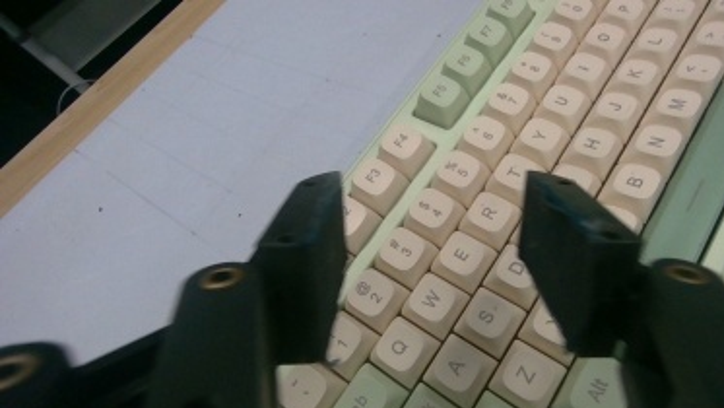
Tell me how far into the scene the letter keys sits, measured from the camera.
Maybe 146 millimetres.

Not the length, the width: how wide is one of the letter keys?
Around 16 millimetres, I'd say.

